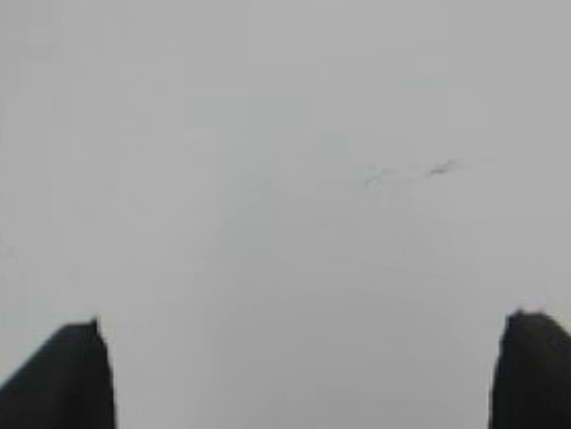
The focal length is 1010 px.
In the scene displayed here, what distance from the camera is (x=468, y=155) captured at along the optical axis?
0.399 m

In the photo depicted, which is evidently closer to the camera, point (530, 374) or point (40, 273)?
point (530, 374)

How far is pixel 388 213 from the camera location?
385 mm

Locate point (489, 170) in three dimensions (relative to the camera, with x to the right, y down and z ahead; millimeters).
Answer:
(81, -18, 396)

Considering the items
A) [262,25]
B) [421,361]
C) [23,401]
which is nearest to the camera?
[23,401]

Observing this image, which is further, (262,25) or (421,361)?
(262,25)

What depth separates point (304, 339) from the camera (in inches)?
14.10

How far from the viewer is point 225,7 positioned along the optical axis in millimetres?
436

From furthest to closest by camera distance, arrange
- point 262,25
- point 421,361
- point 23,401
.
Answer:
point 262,25 → point 421,361 → point 23,401

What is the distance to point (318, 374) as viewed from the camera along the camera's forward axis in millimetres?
352

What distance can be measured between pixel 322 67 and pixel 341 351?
12.8 centimetres

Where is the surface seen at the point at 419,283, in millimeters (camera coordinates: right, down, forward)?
(49, 25, 370)

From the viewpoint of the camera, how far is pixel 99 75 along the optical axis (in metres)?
0.416

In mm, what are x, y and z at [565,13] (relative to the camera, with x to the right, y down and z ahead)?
(123, -88, 439)

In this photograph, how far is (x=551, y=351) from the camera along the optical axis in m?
0.107

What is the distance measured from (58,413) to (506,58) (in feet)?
1.178

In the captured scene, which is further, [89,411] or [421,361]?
[421,361]

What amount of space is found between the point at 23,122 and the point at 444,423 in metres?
0.200

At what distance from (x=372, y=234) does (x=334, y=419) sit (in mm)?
74

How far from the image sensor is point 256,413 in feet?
1.130

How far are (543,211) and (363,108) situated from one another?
8.3 cm

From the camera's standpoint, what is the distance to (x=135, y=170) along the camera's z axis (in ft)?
1.291

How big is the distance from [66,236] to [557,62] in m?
0.214
